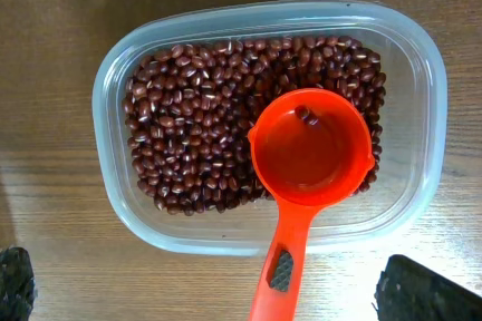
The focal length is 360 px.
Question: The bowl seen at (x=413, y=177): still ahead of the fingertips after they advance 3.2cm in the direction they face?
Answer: yes

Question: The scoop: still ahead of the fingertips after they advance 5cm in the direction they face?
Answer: yes

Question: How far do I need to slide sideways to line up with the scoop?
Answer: It's 5.3cm to the right.

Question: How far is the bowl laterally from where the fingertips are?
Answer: 9.6cm to the right, roughly.

